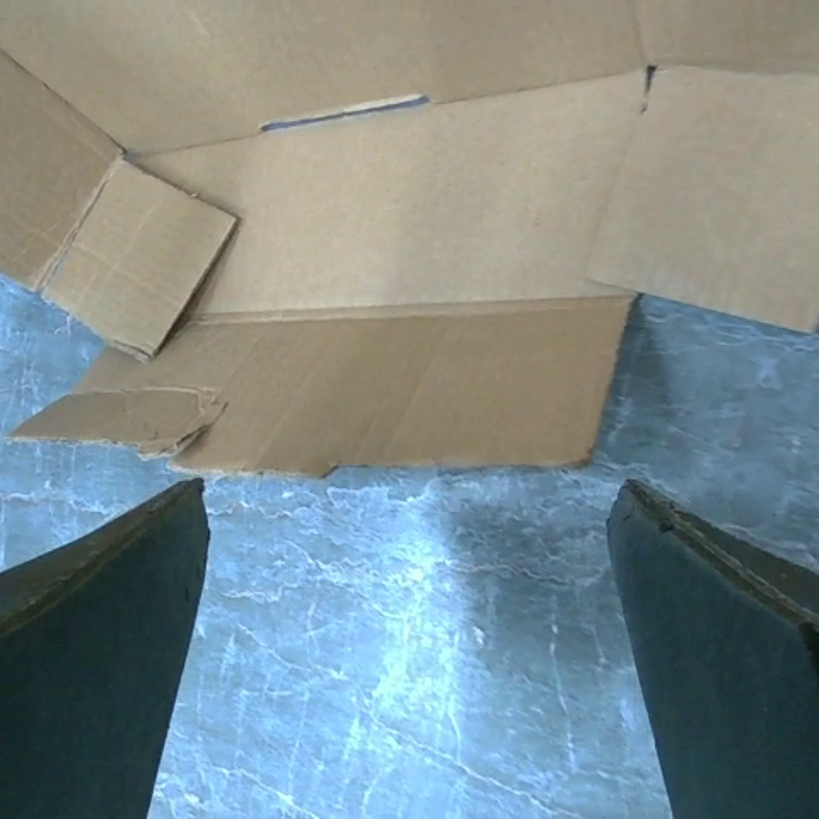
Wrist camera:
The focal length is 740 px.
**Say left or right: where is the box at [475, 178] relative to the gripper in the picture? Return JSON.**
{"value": "right"}

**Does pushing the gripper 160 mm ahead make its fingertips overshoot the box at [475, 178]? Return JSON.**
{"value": true}

